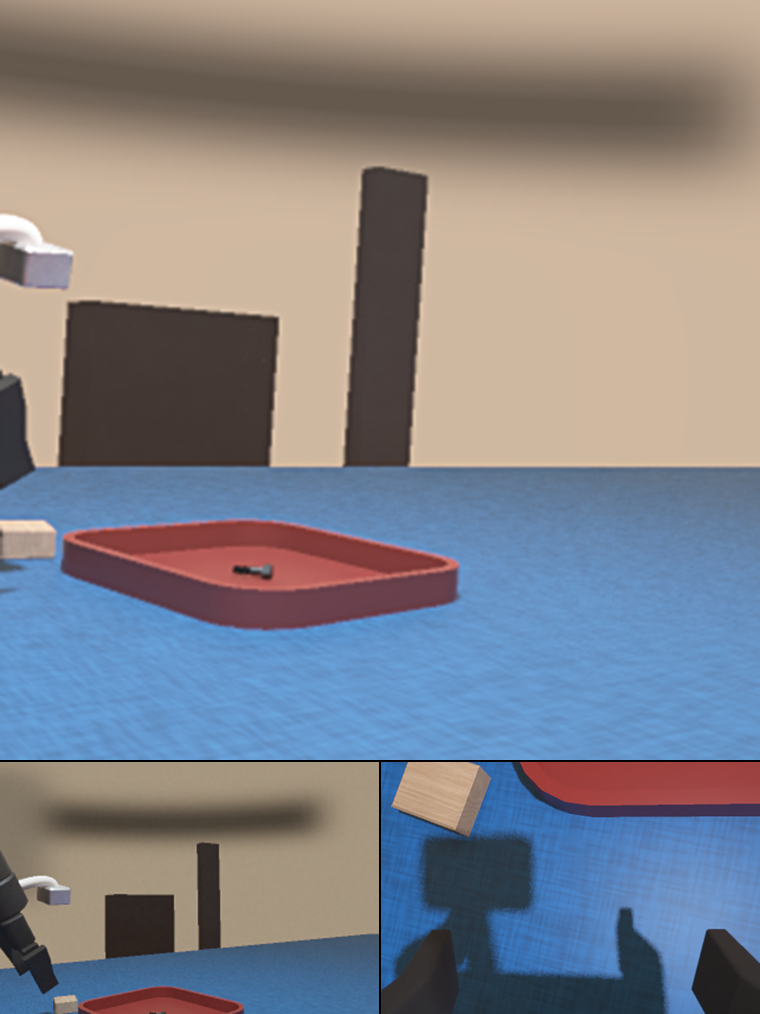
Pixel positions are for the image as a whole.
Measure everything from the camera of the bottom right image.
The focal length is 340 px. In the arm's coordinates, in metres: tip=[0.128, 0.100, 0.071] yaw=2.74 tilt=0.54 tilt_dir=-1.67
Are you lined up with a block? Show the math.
Block: at (441, 790)
Where the gripper would land: (588, 937)
Offset right in the picture ≈ -0.073 m
Offset up in the picture ≈ 0.077 m
Picture right, in the arm's axes = (cos(yaw), sin(yaw)) = (cos(2.74), sin(2.74)) = (-0.920, 0.391)
Picture up, in the arm's axes = (-sin(yaw), cos(yaw)) = (-0.391, -0.920)
Move = offset right × picture right + offset up × picture up = -0.073 × (-0.920, 0.391) + 0.077 × (-0.391, -0.920) = (0.037, -0.099) m
Goal = tip + move = (0.128, 0.100) + (0.037, -0.099) = (0.165, 0.001) m
Distance to move = √(0.037² + (-0.099)²) = 0.106 m
Lined up (within 0.02 m)? 0.106 ≥ 0.02, so no
